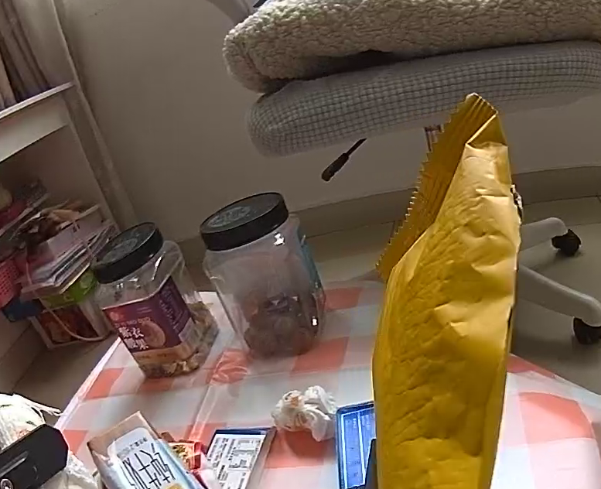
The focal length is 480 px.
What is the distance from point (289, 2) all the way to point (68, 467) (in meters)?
0.527

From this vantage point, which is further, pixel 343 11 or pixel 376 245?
pixel 376 245

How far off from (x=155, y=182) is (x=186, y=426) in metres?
1.166

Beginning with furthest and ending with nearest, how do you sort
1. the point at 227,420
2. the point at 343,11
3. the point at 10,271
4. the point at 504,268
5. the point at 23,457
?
the point at 10,271
the point at 343,11
the point at 227,420
the point at 23,457
the point at 504,268

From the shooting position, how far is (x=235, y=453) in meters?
0.387

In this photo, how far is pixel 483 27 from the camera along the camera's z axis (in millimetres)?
462

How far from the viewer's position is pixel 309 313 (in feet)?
1.686

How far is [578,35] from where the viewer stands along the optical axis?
464 millimetres

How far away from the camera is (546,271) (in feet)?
3.016

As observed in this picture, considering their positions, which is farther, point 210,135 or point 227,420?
point 210,135

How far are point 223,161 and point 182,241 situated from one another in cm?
32.5

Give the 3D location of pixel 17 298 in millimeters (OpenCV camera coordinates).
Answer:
(-914, 116, 1327)

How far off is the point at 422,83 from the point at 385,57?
73 mm

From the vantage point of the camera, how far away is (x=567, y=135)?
1.131 meters

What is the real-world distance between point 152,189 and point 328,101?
1.135 m

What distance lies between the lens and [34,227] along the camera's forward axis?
1.291 meters

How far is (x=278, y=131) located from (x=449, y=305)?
0.476 meters

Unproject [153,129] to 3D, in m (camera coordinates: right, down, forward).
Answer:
(-0.467, -0.367, 1.422)

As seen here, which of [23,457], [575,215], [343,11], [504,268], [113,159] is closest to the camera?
[504,268]

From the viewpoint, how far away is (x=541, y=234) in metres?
0.920

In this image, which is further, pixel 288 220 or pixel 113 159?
pixel 113 159

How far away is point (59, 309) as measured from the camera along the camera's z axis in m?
1.382

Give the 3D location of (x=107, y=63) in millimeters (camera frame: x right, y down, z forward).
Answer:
(-627, -585, 1354)
